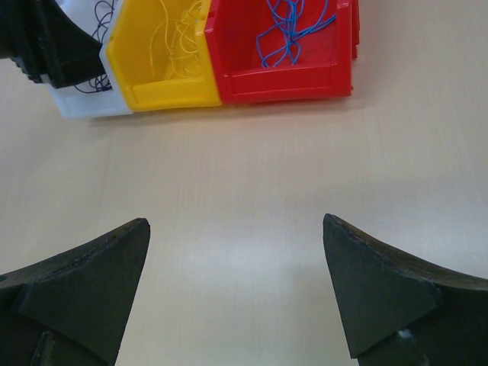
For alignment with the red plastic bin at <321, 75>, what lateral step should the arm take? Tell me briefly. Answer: 6.8 centimeters right, approximately.
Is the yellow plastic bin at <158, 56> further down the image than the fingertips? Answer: No.
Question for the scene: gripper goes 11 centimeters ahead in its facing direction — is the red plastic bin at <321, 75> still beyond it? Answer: yes
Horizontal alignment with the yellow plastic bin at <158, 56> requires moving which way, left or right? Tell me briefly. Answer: That's left.
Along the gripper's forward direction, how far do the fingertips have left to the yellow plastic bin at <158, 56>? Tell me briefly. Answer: The yellow plastic bin at <158, 56> is 25.5 centimeters ahead.
